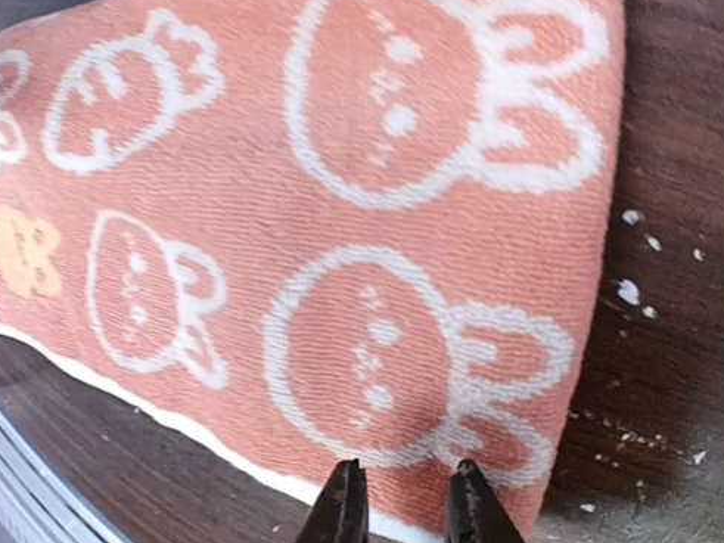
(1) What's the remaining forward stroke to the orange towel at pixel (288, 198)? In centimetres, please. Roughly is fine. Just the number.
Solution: 4
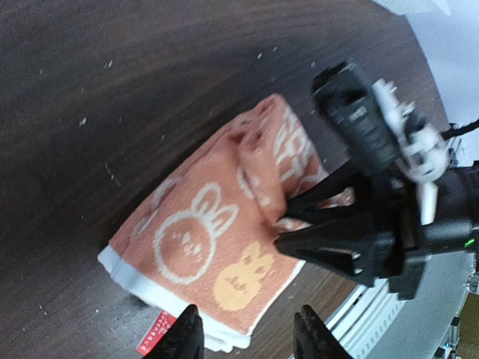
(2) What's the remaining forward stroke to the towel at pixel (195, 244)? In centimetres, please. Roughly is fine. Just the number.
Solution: 7
